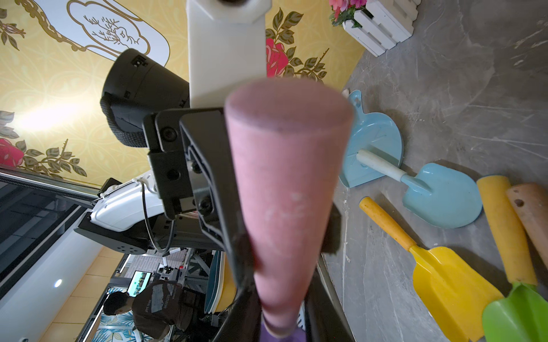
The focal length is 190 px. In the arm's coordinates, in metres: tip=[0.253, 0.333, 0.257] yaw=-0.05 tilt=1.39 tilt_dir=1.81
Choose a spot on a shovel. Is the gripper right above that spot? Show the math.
Shovel: at (442, 197)
Spot straight below the gripper: (486, 325)
Gap right in the picture ≈ 0.024 m (measured in the arm's xy plane; from this camera angle, the point appears left of the landing spot)
Gap up in the picture ≈ 0.131 m
Picture right, in the arm's axes = (cos(yaw), sin(yaw)) = (cos(-0.05), sin(-0.05)) = (0.999, -0.050)
Picture up, in the arm's axes = (-sin(yaw), cos(yaw)) = (0.050, 0.999)
Move = gap right × picture right + gap up × picture up = 0.024 × (0.999, -0.050) + 0.131 × (0.050, 0.999) = (0.031, 0.130) m
Goal = tip + move = (0.253, 0.333) + (0.031, 0.130) = (0.284, 0.463) m
Distance to move = √(0.031² + 0.130²) = 0.134 m
Lined up (within 0.02 m)? 0.134 ≥ 0.02, so no
